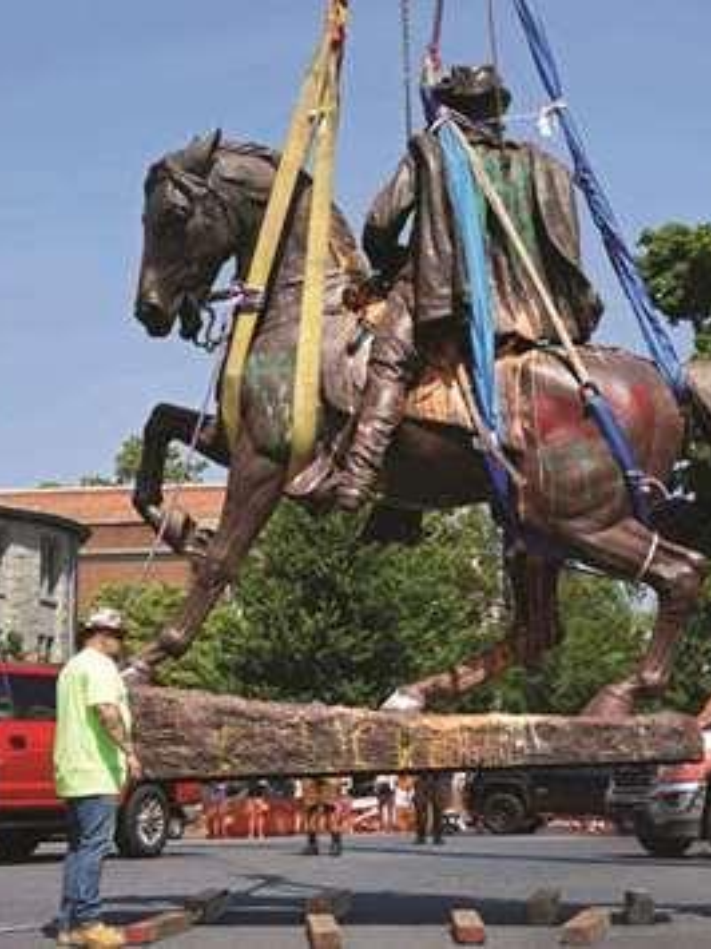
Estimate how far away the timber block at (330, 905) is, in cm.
1021.9
